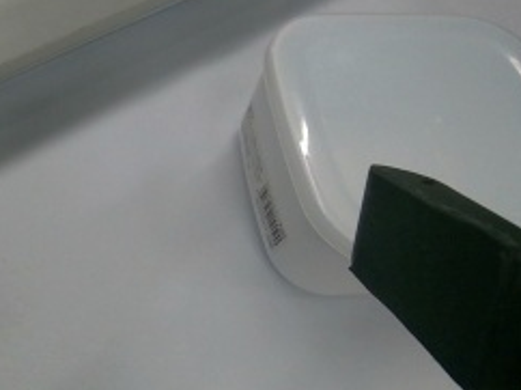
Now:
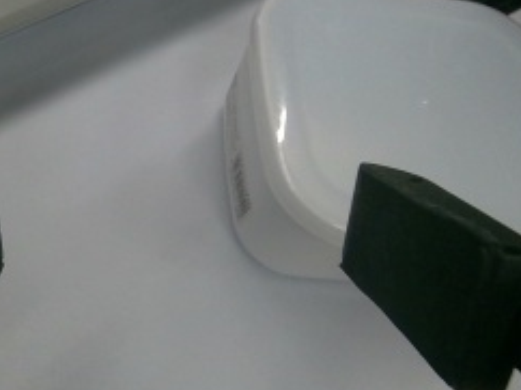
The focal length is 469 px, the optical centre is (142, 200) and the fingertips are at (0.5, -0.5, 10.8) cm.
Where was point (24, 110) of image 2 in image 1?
[50, 138]
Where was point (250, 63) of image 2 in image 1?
[267, 87]
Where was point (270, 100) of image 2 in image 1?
[291, 118]
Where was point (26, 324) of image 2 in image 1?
[40, 337]
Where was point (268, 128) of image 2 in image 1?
[291, 143]
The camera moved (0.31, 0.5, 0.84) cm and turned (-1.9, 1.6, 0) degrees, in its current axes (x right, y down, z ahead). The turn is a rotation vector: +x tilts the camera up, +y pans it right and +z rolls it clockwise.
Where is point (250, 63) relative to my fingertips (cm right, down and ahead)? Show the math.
In image 1: (267, 87)
Lens distortion: small
With the camera's turn undone = (267, 87) rotated by (1.9, -1.6, 0) degrees = (254, 71)
Disparity in y = 71 - 63 = 8 px, too small to triangulate
Depth by eye ≈ 18.1 cm
Right of the camera = (x - centre x) × depth / focal length = (250 - 142) × 18.1 / 469 = 4.2 cm
Down from the camera = (y - centre y) × depth / focal length = (63 - 200) × 18.1 / 469 = -5.3 cm
From the fingertips = (right, down, depth) - fingertips = (4.2, -5.3, 18.1) - (0.5, -0.5, 10.8) = (3.7, -4.8, 7.3) cm
Would the fingertips close on that exact spot? no
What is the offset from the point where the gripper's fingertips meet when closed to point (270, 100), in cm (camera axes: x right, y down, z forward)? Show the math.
In image 1: (291, 118)
Lens distortion: small
With the camera's turn undone = (291, 118) rotated by (1.9, -1.6, 0) degrees = (278, 103)
Disparity in x = 278 - 270 = 8 px, too small to triangulate
Depth by eye ≈ 16.8 cm
Right of the camera = (x - centre x) × depth / focal length = (270 - 142) × 16.8 / 469 = 4.6 cm
Down from the camera = (y - centre y) × depth / focal length = (100 - 200) × 16.8 / 469 = -3.6 cm
From the fingertips = (right, down, depth) - fingertips = (4.6, -3.6, 16.8) - (0.5, -0.5, 10.8) = (4.1, -3.1, 6.0) cm
Would the fingertips close on that exact spot? no
